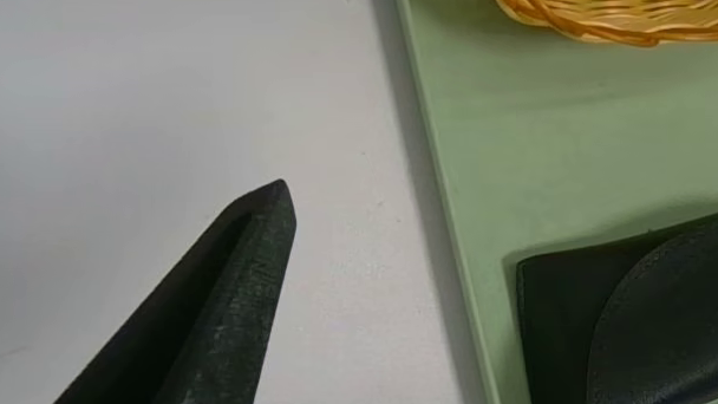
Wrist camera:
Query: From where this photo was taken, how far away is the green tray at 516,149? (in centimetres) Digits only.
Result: 29.8
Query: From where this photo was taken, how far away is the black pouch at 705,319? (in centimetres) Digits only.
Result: 26.1
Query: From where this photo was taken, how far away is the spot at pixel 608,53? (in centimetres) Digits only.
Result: 31.1
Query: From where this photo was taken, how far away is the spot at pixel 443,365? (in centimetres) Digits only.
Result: 28.4
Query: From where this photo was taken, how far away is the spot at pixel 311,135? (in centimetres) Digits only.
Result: 28.8
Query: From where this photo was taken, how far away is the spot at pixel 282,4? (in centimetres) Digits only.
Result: 29.3
